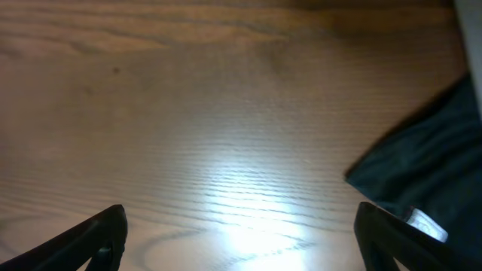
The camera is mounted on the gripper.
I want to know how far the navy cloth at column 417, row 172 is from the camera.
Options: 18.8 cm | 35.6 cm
18.8 cm
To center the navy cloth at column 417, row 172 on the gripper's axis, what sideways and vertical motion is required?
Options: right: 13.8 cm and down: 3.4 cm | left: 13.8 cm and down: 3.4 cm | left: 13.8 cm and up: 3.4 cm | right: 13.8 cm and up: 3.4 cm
right: 13.8 cm and down: 3.4 cm
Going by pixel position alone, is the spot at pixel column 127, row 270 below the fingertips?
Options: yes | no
yes
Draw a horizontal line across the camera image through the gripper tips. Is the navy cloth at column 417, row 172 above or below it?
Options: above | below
above
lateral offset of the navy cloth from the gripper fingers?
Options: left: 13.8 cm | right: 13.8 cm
right: 13.8 cm
